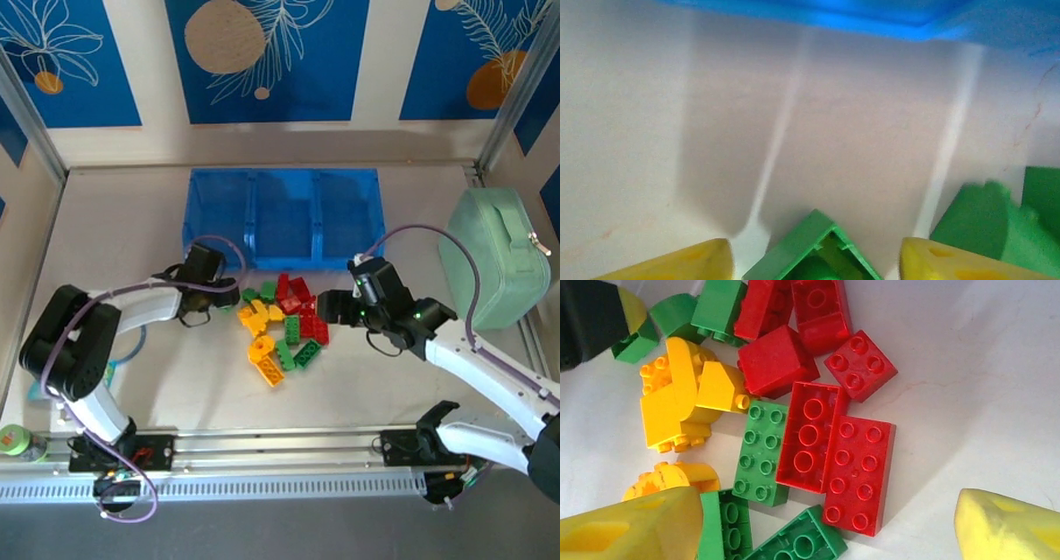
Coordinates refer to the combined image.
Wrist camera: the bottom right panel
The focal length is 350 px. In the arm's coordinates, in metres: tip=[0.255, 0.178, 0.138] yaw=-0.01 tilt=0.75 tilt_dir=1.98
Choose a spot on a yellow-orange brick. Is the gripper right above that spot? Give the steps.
Yellow-orange brick: pixel (674, 478)
Spot straight below the gripper: (903, 477)
Error right in the image ≈ -0.144 m
Error up in the image ≈ -0.003 m
Image right, in the arm's axes = (cos(yaw), sin(yaw)) = (cos(-0.01), sin(-0.01)) = (1.000, -0.010)
Image up, in the arm's axes = (-sin(yaw), cos(yaw)) = (0.010, 1.000)
Move = error right * image right + error up * image up = -0.144 * (1.000, -0.010) + (-0.003) * (0.010, 1.000) = (-0.144, -0.002) m
Goal = tip + move = (0.255, 0.178) + (-0.144, -0.002) = (0.111, 0.176) m
Length of the move = sqrt((-0.144)^2 + (-0.002)^2) = 0.144 m
Lined up (within 0.02 m)? 0.144 >= 0.02, so no
